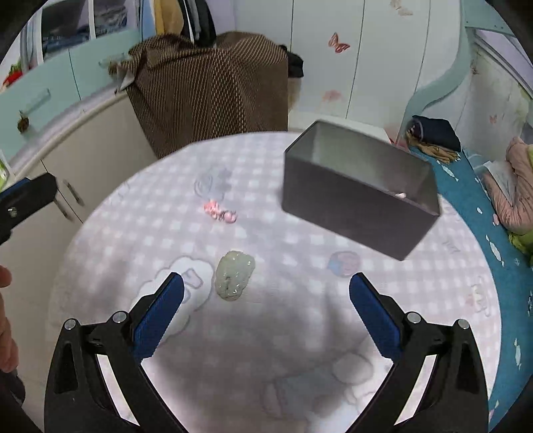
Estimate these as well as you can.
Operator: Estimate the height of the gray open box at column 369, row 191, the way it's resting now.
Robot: I'd say 68 millimeters.
